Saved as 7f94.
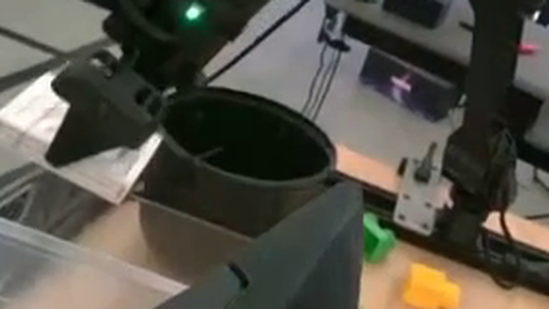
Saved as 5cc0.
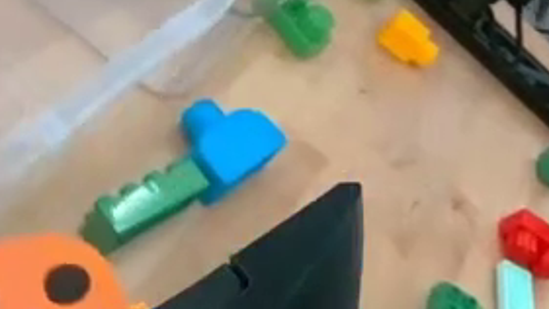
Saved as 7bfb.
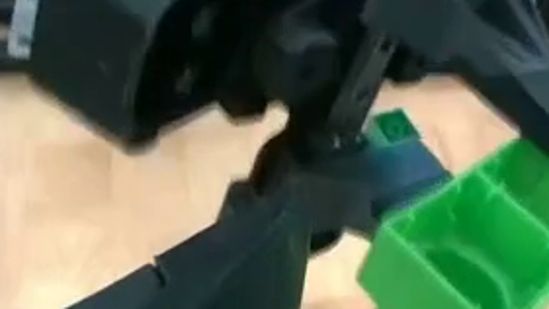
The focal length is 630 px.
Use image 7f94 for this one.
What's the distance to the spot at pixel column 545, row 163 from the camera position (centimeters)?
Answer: roughly 101.2 cm
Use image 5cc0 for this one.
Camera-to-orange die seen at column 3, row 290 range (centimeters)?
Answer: roughly 26.7 cm
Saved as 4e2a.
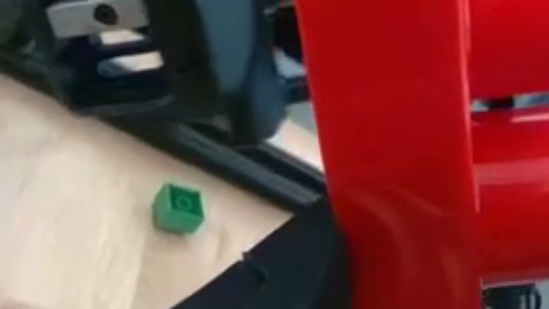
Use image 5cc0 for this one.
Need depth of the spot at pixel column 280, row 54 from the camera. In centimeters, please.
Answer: roughly 53.6 cm
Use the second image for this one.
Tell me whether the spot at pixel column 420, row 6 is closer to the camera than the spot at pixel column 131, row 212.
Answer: nope
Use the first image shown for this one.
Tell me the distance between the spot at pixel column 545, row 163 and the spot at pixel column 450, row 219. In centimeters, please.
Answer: roughly 35.2 cm
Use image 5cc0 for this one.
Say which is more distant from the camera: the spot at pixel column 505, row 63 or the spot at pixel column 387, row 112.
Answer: the spot at pixel column 505, row 63
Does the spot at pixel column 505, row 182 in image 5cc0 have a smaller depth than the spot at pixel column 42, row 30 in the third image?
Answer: nope
